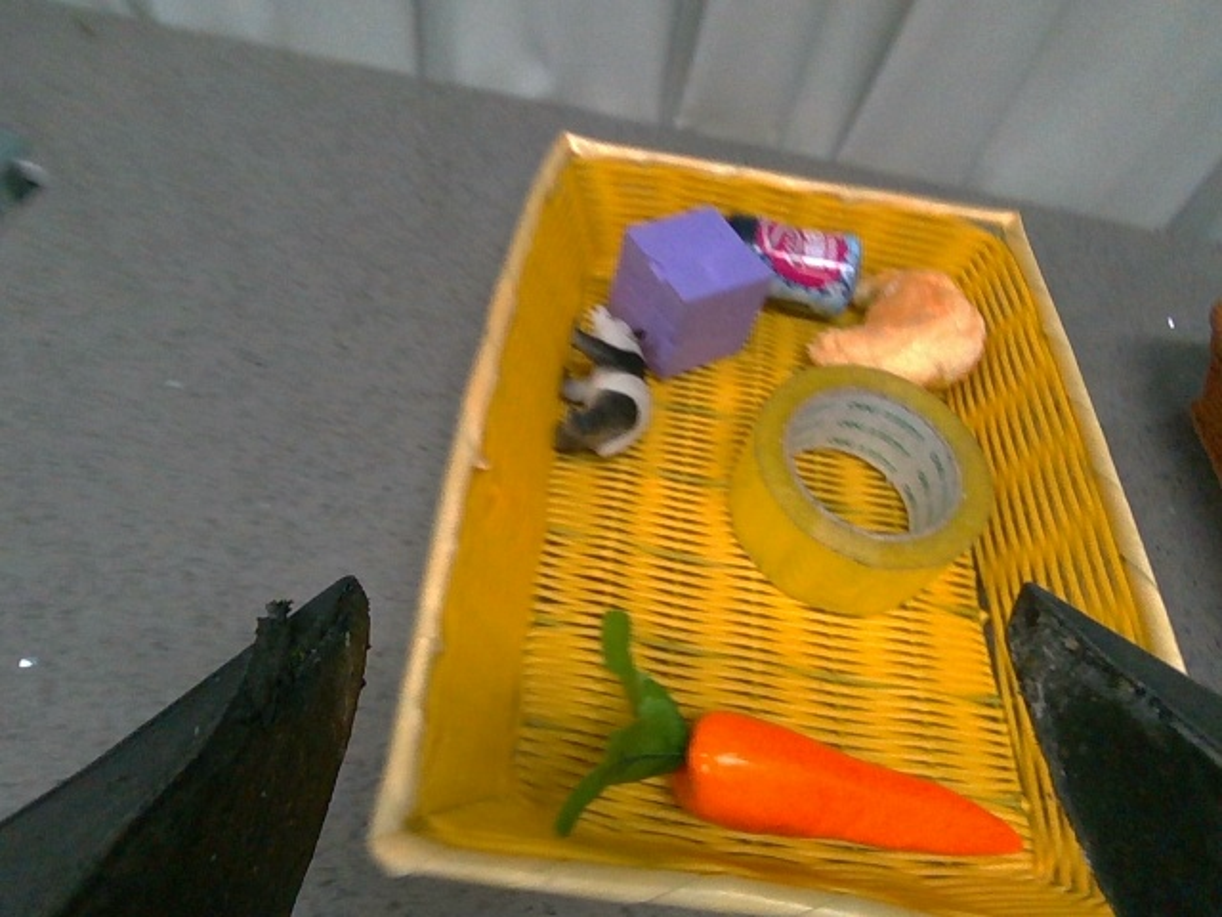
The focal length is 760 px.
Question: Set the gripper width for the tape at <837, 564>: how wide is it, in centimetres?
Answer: approx. 11.8cm

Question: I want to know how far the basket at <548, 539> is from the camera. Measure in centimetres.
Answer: approx. 35.1cm

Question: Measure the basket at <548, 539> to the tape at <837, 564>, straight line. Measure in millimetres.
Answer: approx. 128mm

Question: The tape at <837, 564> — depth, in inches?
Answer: approx. 12.5in

